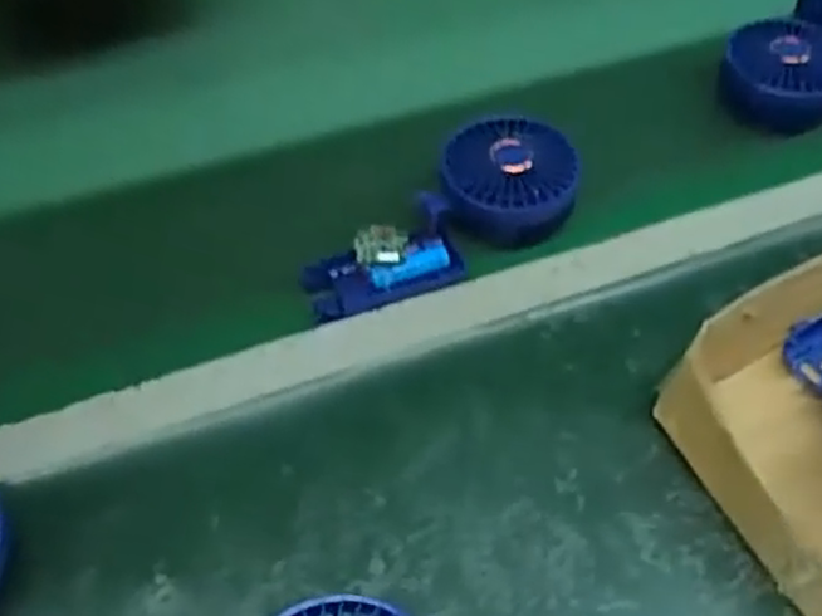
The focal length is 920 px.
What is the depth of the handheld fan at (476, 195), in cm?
58.1
